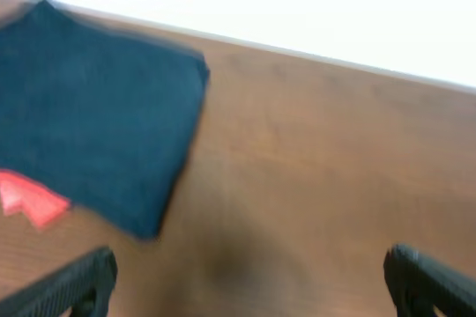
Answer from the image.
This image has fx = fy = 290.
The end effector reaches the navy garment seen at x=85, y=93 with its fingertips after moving 17.3 cm to the left, 0.3 cm up and 22.6 cm forward.
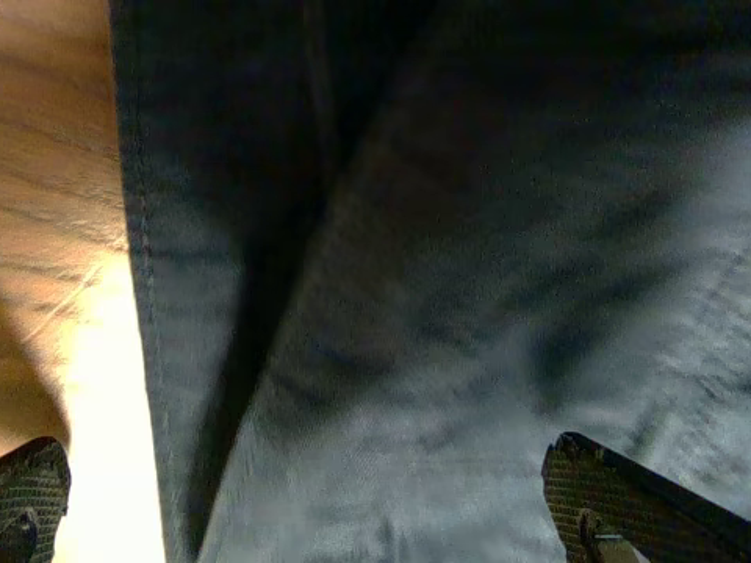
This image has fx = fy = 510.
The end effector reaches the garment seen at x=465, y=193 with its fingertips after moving 3.2 cm to the right, 4.4 cm up and 2.6 cm forward.
